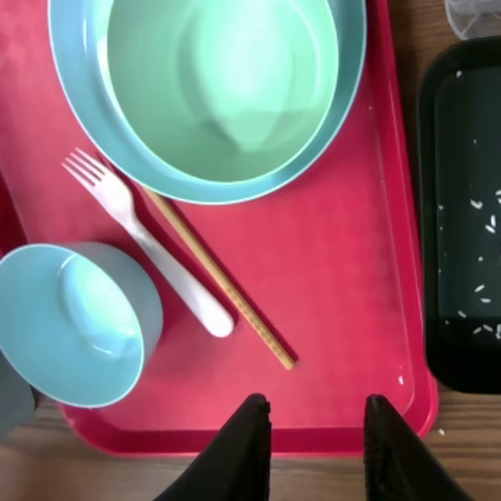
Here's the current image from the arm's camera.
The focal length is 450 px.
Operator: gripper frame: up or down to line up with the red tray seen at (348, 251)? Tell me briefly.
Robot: Shift down.
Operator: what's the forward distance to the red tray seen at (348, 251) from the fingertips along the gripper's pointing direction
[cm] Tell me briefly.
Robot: Roughly 18.9 cm ahead of the tips.
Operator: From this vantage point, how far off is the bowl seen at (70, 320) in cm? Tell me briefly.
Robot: About 34.9 cm from the camera.
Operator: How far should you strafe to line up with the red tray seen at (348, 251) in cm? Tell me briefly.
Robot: 1.9 cm to the right.
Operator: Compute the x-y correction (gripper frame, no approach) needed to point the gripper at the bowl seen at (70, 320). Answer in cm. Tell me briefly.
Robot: Shift 19.3 cm to the left and 12.4 cm down.
